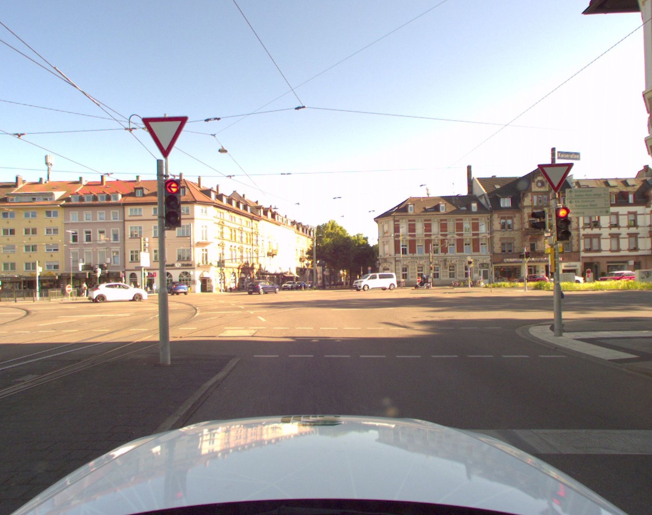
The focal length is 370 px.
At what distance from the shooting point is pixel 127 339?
28.2 feet

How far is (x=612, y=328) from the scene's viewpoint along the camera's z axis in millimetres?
9772

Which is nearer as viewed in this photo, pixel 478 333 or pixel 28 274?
pixel 478 333

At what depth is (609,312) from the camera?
47.8ft

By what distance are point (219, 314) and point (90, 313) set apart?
6.71 meters

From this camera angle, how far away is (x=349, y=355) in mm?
6991

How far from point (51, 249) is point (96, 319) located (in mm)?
55195

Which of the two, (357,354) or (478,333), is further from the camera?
(478,333)

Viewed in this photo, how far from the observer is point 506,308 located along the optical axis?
1649 cm

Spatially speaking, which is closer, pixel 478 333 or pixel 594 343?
pixel 594 343

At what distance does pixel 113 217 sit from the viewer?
5712 cm

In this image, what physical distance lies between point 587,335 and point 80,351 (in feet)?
37.5

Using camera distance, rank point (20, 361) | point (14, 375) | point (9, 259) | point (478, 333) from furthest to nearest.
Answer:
1. point (9, 259)
2. point (478, 333)
3. point (20, 361)
4. point (14, 375)

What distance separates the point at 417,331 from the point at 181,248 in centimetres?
5347

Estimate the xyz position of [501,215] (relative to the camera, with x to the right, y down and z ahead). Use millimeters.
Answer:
(27309, -6441, 59418)

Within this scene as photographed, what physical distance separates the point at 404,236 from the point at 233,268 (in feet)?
99.5

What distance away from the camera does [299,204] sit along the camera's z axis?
1989 centimetres

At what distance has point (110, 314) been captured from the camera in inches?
608

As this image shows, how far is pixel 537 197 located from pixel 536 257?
40.3ft

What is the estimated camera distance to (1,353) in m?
7.10

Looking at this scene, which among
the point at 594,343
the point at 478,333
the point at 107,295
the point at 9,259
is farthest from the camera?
the point at 9,259

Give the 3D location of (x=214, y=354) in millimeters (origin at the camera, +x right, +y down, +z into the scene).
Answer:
(-2203, 1866, 6928)

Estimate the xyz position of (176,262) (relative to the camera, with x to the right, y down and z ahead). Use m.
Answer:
(-23.87, 0.76, 56.81)
